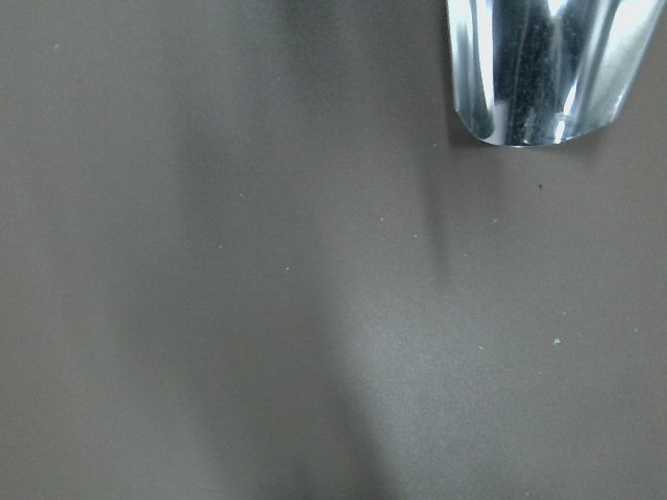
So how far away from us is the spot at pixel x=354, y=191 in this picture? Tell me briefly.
It's 24.3 centimeters away.

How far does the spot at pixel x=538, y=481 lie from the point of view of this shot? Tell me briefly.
Estimated at 26.2 centimeters.

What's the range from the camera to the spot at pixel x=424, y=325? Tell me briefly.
I'd say 25.2 centimeters.

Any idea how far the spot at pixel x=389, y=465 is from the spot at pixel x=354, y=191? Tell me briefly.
15.2 centimeters or so.

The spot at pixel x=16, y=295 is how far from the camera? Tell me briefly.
Approximately 26.4 centimeters.

